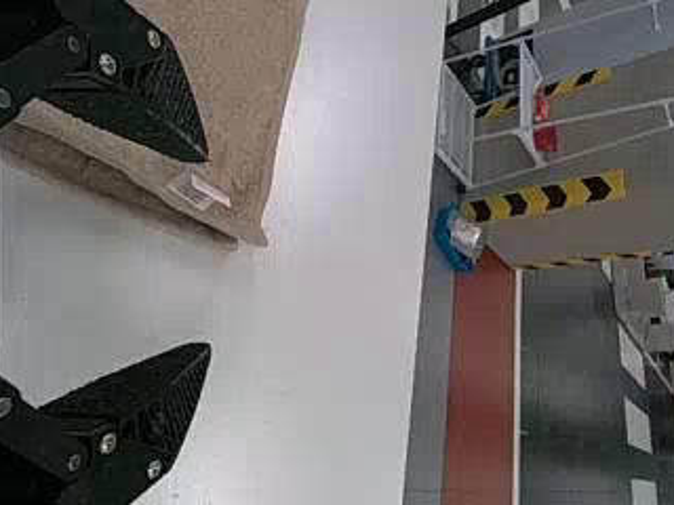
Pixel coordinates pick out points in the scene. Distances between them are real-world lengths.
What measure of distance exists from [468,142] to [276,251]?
88.17 inches

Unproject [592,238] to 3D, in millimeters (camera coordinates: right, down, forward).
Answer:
(1370, -73, 2323)

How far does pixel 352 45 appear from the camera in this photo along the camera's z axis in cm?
46.3

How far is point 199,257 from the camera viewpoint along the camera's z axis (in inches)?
11.49

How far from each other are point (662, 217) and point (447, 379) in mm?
1286

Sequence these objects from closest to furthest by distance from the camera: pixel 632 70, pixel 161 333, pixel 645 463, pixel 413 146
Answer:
pixel 161 333 → pixel 413 146 → pixel 632 70 → pixel 645 463

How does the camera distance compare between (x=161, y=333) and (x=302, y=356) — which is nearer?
(x=161, y=333)

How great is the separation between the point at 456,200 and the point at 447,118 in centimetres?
42.5

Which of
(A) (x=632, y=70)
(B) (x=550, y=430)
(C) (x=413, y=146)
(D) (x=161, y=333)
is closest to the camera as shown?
(D) (x=161, y=333)

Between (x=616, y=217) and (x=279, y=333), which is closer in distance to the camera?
(x=279, y=333)

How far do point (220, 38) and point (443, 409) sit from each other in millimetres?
2064

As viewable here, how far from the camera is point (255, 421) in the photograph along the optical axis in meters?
0.30

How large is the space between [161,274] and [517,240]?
2515 millimetres

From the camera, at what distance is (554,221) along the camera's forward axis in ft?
7.37

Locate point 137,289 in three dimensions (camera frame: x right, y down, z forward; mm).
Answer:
(-108, 20, 262)

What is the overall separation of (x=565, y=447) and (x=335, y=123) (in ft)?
12.62

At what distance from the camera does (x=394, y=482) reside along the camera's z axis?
1.305 feet

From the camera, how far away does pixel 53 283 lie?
23.2 centimetres

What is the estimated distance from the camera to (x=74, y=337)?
0.772 ft

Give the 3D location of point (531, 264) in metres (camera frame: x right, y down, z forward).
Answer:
(1.221, 0.073, 2.760)

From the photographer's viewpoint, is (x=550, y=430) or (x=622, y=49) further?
(x=550, y=430)

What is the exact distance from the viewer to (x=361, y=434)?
0.38 metres

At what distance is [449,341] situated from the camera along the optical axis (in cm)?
221.3
